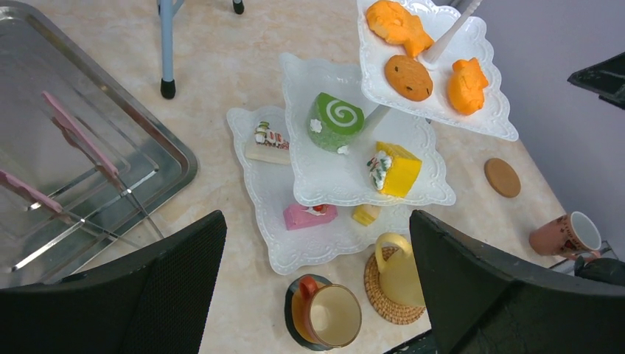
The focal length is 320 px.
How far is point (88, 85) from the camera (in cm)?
41.6
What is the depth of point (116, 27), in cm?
47.3
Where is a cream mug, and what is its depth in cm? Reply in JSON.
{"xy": [400, 283], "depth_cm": 38.9}
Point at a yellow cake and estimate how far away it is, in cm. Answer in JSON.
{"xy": [393, 165], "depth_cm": 32.0}
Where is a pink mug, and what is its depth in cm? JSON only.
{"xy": [567, 237], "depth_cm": 54.0}
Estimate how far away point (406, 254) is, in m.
0.373
